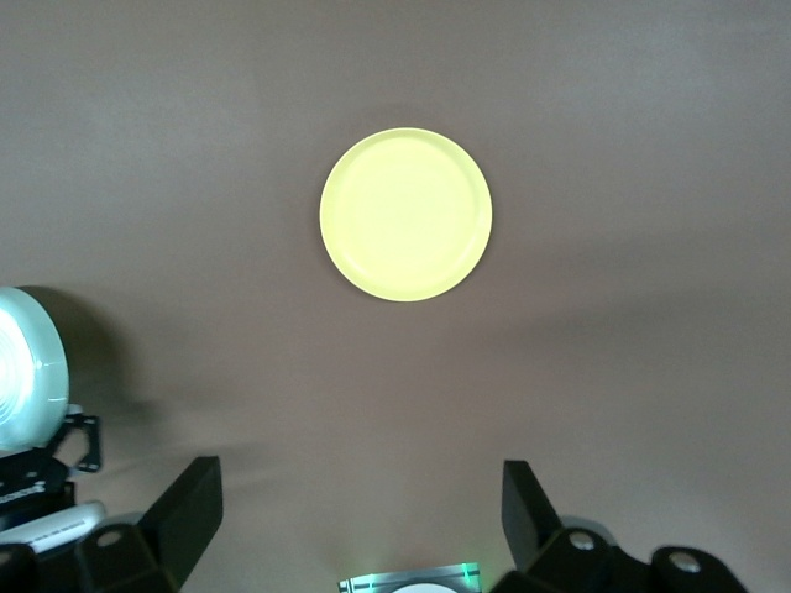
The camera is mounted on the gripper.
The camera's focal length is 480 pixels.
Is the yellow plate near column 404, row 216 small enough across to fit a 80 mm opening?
No.

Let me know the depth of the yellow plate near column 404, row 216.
524 mm from the camera.

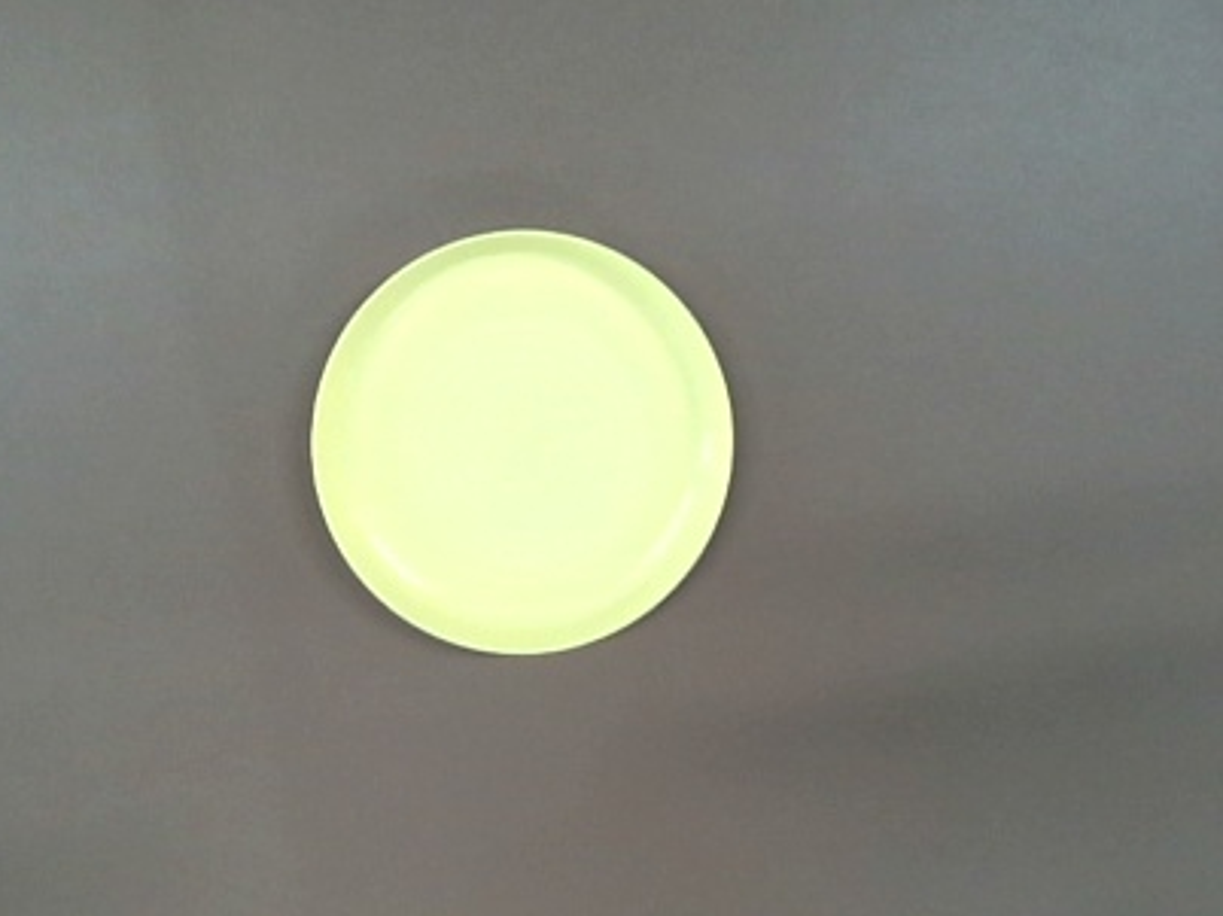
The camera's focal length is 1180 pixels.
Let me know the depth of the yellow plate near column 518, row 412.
524 mm from the camera.

